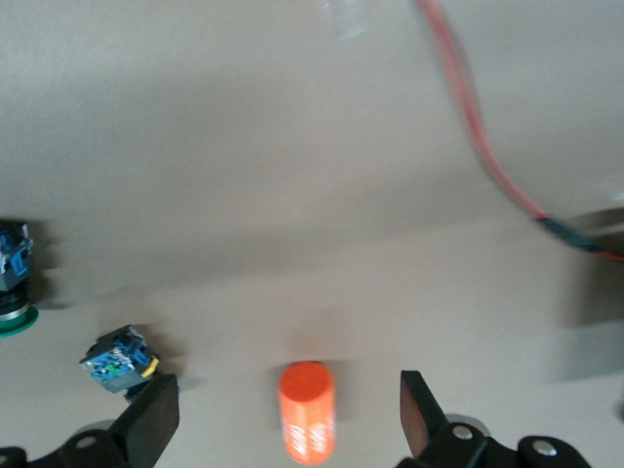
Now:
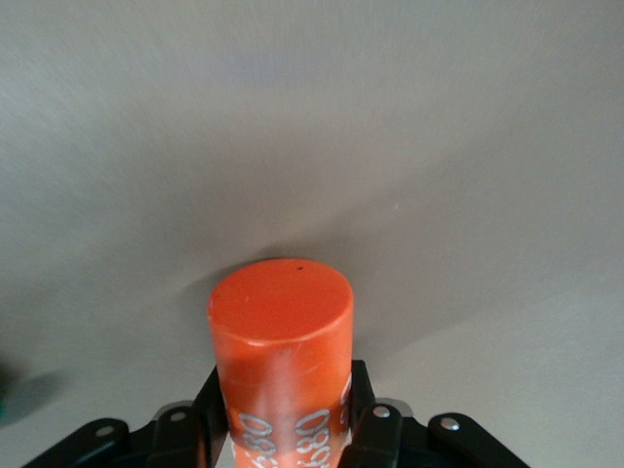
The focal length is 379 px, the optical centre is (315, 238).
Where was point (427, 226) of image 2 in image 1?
[377, 359]
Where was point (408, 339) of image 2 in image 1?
[357, 401]
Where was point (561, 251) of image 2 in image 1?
[435, 380]
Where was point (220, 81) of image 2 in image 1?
[313, 298]
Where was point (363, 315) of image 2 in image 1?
[340, 386]
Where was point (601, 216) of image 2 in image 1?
[455, 371]
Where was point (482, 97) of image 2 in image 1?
[410, 321]
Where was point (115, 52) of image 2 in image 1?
[280, 284]
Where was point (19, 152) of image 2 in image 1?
[231, 304]
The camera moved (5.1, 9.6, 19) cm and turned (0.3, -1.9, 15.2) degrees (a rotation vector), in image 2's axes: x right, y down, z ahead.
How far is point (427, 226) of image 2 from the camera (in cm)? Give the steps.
In image 1: (377, 359)
Lens distortion: small
With the camera's turn undone = (377, 359) rotated by (-0.3, 1.9, -15.2) degrees = (420, 340)
Parallax in y = 340 - 226 = 114 px
Pixels from centre = 340 - 238 = 102 px
Depth = (focal length · move down - pixels from centre · move ahead) / parallax = (379 · 9.6 - 102 · 19) / 114 = (3638.4 - 1938) / 114 = 1700.4 / 114 = 14.9 cm
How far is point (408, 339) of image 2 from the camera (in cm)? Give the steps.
In image 1: (357, 401)
Lens distortion: small
With the camera's turn undone = (357, 401) rotated by (-0.3, 1.9, -15.2) degrees = (412, 386)
Parallax in y = 386 - 339 = 47 px
Pixels from centre = 386 - 238 = 148 px
Depth = (focal length · move down - pixels from centre · move ahead) / parallax = (379 · 9.6 - 148 · 19) / 47 = (3638.4 - 2812) / 47 = 826.4 / 47 = 17.6 cm
